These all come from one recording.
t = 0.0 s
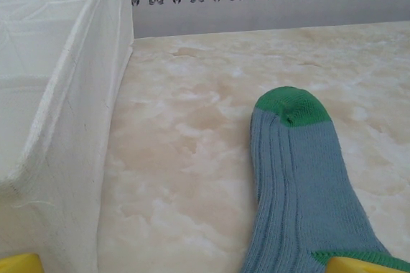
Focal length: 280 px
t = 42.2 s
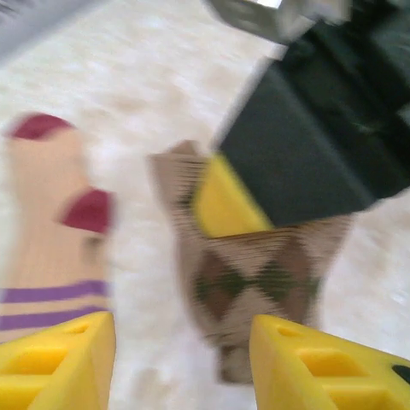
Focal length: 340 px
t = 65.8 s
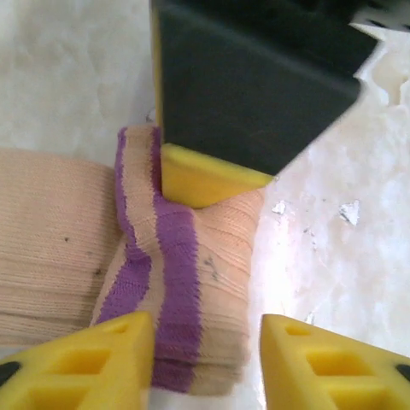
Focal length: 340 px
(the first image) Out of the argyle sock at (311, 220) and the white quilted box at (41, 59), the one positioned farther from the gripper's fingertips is the white quilted box.
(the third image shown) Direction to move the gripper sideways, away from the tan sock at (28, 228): right.
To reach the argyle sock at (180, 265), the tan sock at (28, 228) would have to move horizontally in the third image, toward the right.
